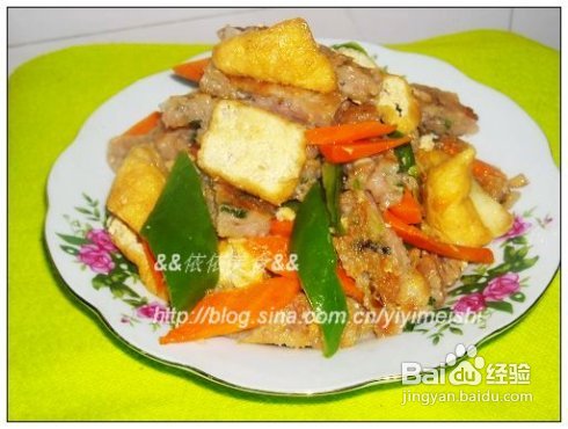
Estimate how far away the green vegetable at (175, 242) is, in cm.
50.7
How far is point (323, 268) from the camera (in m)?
0.491
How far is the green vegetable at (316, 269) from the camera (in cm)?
49.7
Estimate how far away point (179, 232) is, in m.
0.503
